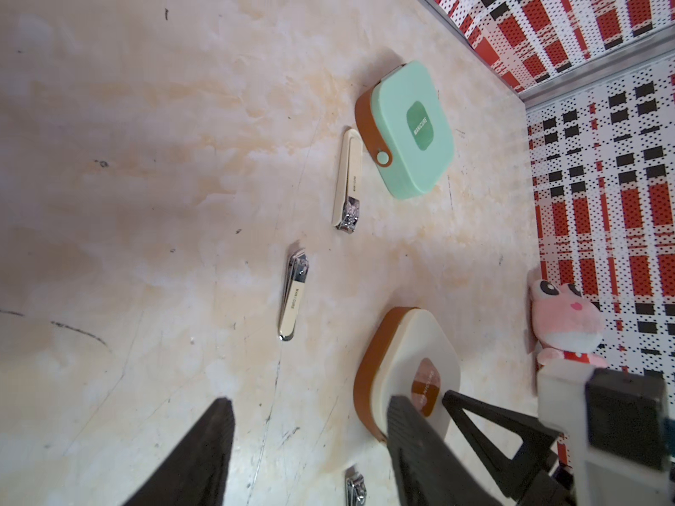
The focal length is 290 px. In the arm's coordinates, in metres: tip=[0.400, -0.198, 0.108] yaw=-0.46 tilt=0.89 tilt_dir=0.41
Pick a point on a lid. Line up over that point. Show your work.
Lid: at (408, 113)
Going straight down, the gripper lands at: (213, 366)
Error right in the image ~ 0.159 m
Error up in the image ~ 0.196 m
Image right, in the arm's axes = (cos(yaw), sin(yaw)) = (cos(-0.46), sin(-0.46)) = (0.896, -0.444)
Image up, in the arm's axes = (-sin(yaw), cos(yaw)) = (0.444, 0.896)
Move = error right * image right + error up * image up = 0.159 * (0.896, -0.444) + 0.196 * (0.444, 0.896) = (0.229, 0.105) m
Goal = tip + move = (0.400, -0.198) + (0.229, 0.105) = (0.629, -0.093) m
Length of the move = sqrt(0.229**2 + 0.105**2) = 0.252 m
Lined up before the move (within 0.02 m)? 0.252 >= 0.02, so no
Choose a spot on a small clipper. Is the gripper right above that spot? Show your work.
Small clipper: at (346, 201)
Going straight down, the gripper lands at: (213, 366)
Error right in the image ~ 0.096 m
Error up in the image ~ 0.109 m
Image right, in the arm's axes = (cos(yaw), sin(yaw)) = (cos(-0.46), sin(-0.46)) = (0.896, -0.444)
Image up, in the arm's axes = (-sin(yaw), cos(yaw)) = (0.444, 0.896)
Move = error right * image right + error up * image up = 0.096 * (0.896, -0.444) + 0.109 * (0.444, 0.896) = (0.134, 0.055) m
Goal = tip + move = (0.400, -0.198) + (0.134, 0.055) = (0.534, -0.143) m
Length of the move = sqrt(0.134**2 + 0.055**2) = 0.145 m
Lined up (within 0.02 m)? 0.145 >= 0.02, so no
